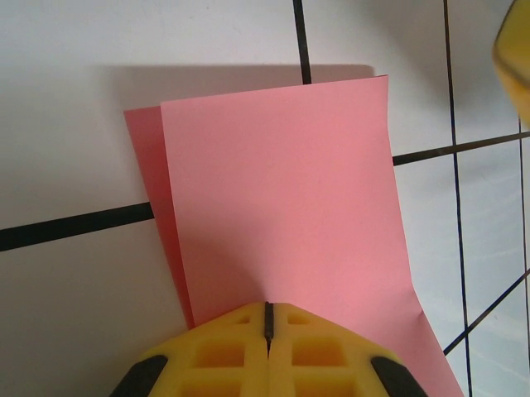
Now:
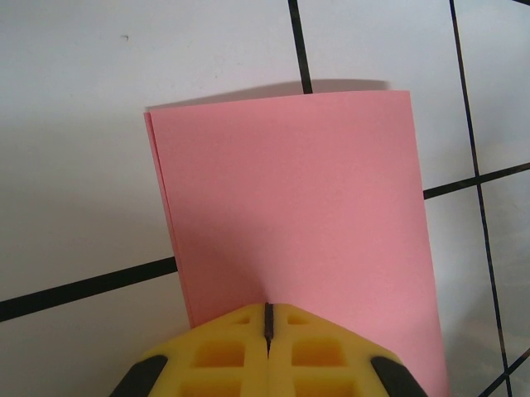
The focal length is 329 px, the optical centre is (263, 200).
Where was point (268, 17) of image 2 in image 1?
out of view
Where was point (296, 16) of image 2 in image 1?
out of view
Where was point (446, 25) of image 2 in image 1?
out of view
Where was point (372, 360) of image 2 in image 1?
on the gripper
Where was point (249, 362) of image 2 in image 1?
on the gripper
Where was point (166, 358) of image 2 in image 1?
on the gripper
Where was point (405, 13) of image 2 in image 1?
out of view
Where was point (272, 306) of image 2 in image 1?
on the gripper
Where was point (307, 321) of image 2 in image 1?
on the gripper
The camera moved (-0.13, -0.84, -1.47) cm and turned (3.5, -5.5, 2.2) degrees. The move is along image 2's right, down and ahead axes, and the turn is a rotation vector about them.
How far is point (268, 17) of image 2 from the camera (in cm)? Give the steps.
In image 1: out of view, so can't triangulate
Depth ≈ 10.2 cm
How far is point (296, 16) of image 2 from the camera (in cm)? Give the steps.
In image 1: out of view, so can't triangulate
Depth ≈ 10.8 cm
